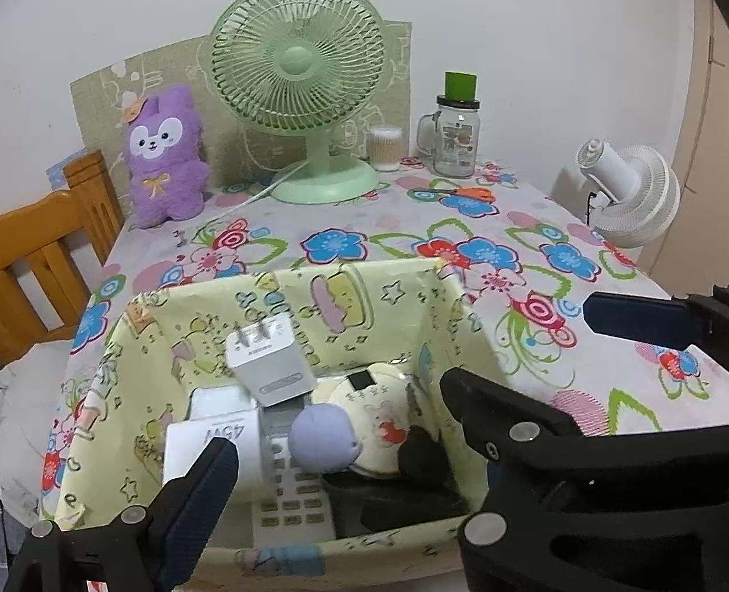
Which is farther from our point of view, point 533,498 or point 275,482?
point 275,482

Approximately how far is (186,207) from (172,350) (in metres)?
0.353

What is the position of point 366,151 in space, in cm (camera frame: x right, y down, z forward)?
(0.4, -27.8, 64.6)

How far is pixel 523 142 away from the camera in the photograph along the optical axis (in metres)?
0.735

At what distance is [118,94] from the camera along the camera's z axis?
421 mm

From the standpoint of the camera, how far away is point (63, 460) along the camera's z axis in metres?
0.190

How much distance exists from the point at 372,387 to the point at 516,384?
117 mm

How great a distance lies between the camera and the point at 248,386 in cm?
19.4

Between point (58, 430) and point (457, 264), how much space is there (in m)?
0.429

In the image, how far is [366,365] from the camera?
0.243m

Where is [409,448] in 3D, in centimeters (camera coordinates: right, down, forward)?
(2.6, 8.5, 18.7)

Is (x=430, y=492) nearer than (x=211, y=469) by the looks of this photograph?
No

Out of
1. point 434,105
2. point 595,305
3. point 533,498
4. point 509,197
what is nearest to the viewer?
point 533,498

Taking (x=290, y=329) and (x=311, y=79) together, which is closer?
(x=290, y=329)

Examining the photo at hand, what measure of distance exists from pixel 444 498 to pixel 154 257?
0.438 m

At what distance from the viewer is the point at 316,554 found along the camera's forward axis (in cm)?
8.5

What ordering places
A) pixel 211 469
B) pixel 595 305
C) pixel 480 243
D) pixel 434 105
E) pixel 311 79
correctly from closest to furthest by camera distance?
pixel 211 469
pixel 595 305
pixel 311 79
pixel 480 243
pixel 434 105

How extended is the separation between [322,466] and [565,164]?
95.9 centimetres

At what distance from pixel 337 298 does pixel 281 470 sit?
0.103 m

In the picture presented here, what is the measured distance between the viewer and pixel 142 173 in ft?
1.444

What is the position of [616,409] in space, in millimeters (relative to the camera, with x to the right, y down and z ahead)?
(207, 84, 227)

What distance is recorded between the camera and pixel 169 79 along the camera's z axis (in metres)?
0.445

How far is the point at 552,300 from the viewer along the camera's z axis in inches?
13.00
